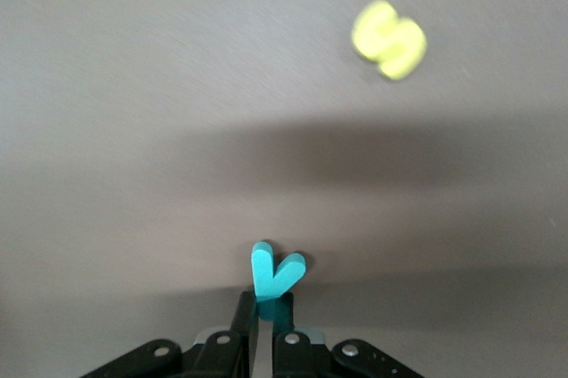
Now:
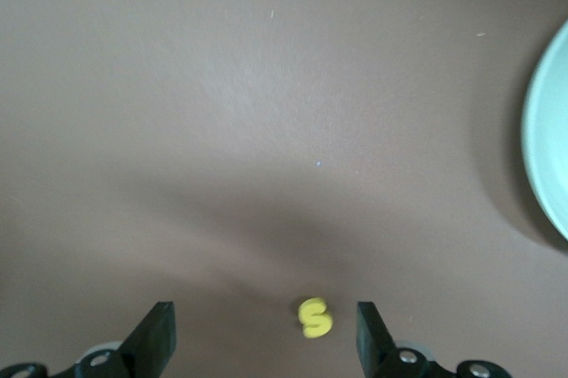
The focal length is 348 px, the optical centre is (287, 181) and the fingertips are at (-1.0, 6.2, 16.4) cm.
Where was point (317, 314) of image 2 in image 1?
[387, 29]
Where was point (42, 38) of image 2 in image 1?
out of view
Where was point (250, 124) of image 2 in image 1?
out of view
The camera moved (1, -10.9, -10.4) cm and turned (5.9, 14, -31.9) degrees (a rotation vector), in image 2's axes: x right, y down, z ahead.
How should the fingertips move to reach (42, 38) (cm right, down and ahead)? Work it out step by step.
Same point in image 1: out of view, so can't triangulate
Depth ≈ 22.2 cm
Right of the camera ≈ -15.8 cm
Down from the camera ≈ -9.2 cm
From the fingertips = (right, down, depth) − fingertips = (-15.8, -9.2, 22.2) − (-1.0, 6.2, 16.4) = (-14.8, -15.4, 5.8) cm
Between the fingers? no
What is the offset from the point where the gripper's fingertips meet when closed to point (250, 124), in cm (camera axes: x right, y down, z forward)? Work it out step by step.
Same point in image 1: out of view, so can't triangulate
Depth ≈ 23.2 cm
Right of the camera = (x − centre x) × depth / focal length = (250 − 287) × 23.2 / 348 = -2.5 cm
Down from the camera = (y − centre y) × depth / focal length = (124 − 181) × 23.2 / 348 = -3.8 cm
From the fingertips = (right, down, depth) − fingertips = (-2.5, -3.8, 23.2) − (-1.0, 6.2, 16.4) = (-1.5, -10.0, 6.8) cm
Between the fingers? no
